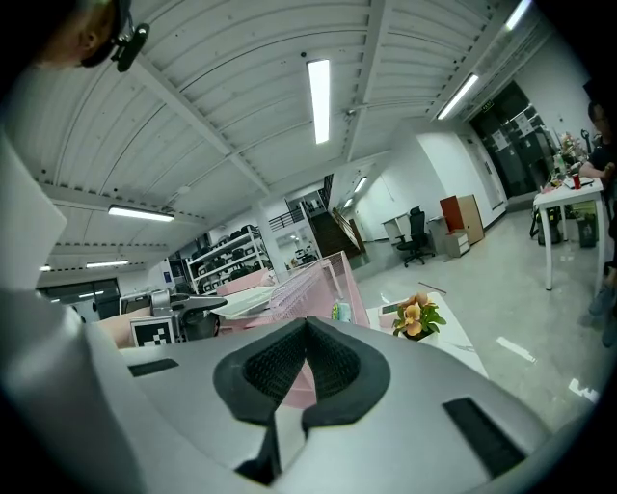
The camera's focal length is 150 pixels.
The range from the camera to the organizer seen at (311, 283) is 39.0 cm.
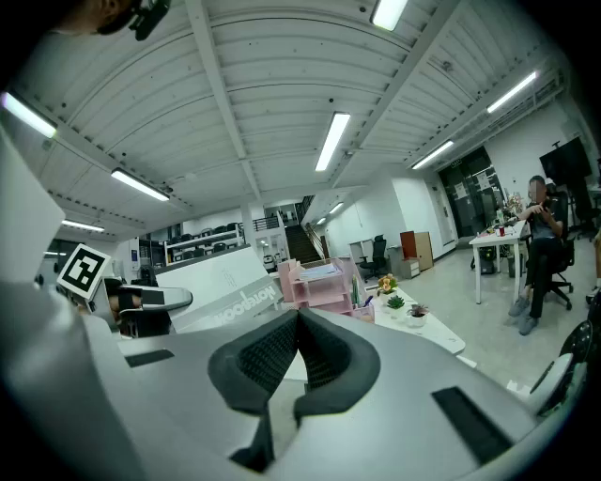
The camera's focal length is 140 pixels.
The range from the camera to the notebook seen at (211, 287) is 20.7 cm.
